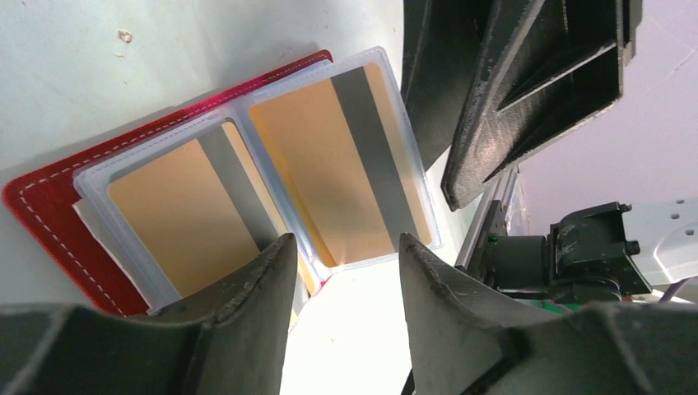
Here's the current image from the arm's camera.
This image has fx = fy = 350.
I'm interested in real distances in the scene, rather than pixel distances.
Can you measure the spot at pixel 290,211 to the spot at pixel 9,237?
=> ~91 millimeters
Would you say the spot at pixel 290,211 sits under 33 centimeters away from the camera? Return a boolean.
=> true
